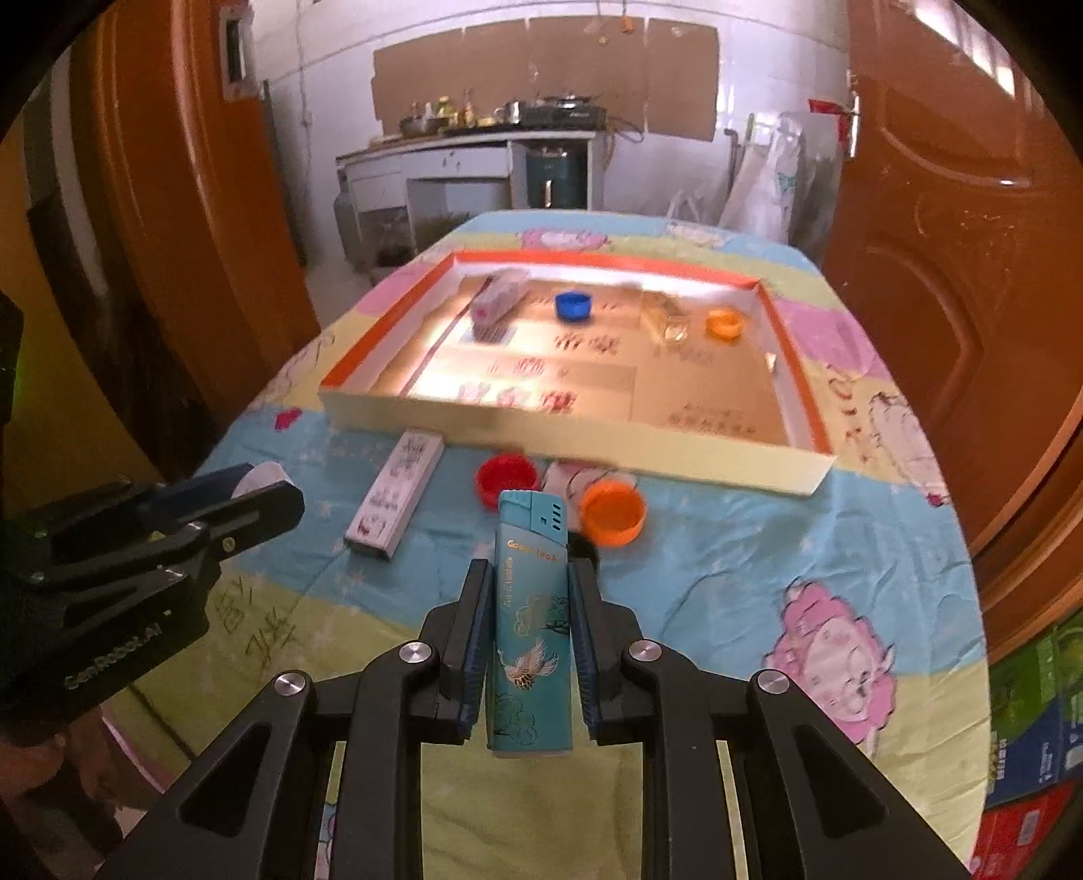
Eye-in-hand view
[request] If this were one lens of a stereo pair, which would show the smaller disparity between left and right images: the blue cap at (573, 306) or the orange cap at (610, 508)?
Options: the orange cap | the blue cap
[reply] the blue cap
[request] Would a depth camera at this viewpoint give the blue cap at (573, 306) a greater depth reading than the orange cap at (610, 508)?
Options: no | yes
[reply] yes
